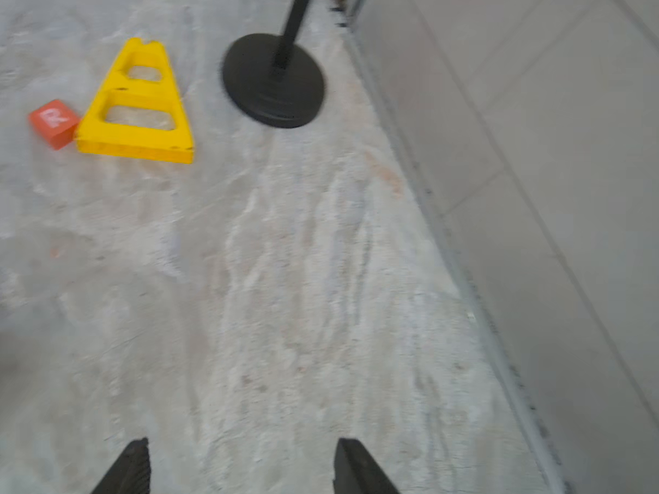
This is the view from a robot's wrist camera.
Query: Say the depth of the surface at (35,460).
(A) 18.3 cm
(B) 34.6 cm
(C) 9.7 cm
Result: (A) 18.3 cm
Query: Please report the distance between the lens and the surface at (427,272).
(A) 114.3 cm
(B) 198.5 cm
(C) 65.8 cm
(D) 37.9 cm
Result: (D) 37.9 cm
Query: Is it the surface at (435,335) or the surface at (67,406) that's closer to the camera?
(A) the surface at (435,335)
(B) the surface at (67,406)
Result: (B) the surface at (67,406)
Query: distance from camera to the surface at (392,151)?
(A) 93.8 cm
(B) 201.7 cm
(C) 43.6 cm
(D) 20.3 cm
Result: (C) 43.6 cm
